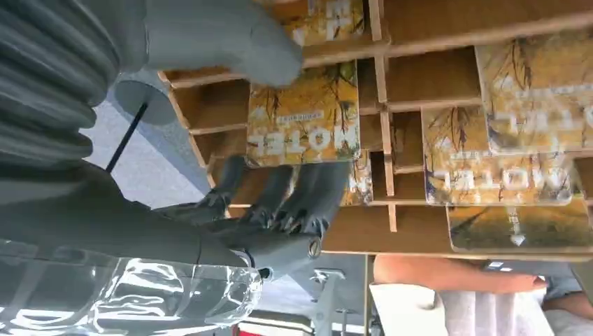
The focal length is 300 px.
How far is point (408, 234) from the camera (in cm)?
17.1
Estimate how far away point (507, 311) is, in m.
0.579
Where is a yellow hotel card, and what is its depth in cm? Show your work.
Location: (304, 120)
Edges: (247, 119), (358, 111)
Size in pixels = √((358 − 247)² + (119 − 111)²) = 111 px
Physical size ≈ 5.3 cm
Depth = focal length × physical size ÷ size in pixels = 300 × 5.3 ÷ 111 = 14.3 cm
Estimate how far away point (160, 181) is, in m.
2.076
